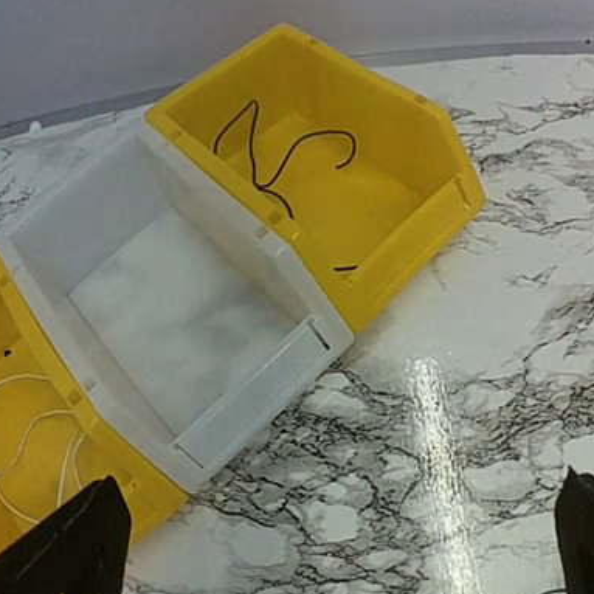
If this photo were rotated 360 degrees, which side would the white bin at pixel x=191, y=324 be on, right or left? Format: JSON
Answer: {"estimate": "left"}
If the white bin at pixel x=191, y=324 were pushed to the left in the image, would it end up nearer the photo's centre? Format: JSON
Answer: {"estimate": "no"}
